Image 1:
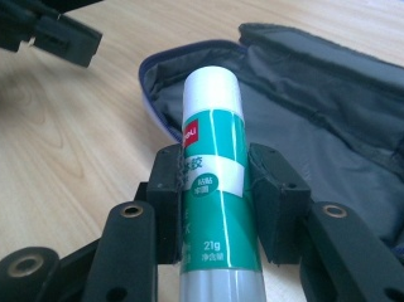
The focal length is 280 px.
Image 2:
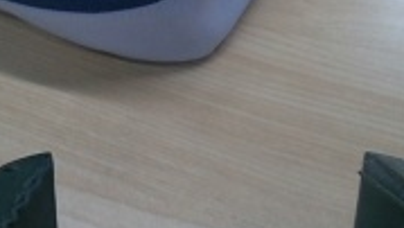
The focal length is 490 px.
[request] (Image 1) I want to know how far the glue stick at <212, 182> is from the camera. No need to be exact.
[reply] 87 millimetres
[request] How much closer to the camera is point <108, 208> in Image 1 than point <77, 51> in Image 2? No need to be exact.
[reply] 40 millimetres
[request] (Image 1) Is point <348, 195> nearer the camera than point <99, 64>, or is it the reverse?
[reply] point <348, 195>
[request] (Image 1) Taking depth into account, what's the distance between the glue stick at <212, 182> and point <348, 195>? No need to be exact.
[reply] 132 millimetres
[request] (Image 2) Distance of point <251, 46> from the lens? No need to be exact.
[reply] 217 millimetres
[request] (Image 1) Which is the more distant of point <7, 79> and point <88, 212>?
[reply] point <7, 79>
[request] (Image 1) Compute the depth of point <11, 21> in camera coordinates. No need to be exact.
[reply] 178 millimetres
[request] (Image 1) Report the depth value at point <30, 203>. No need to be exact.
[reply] 184 millimetres
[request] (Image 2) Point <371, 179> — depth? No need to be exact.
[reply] 93 millimetres
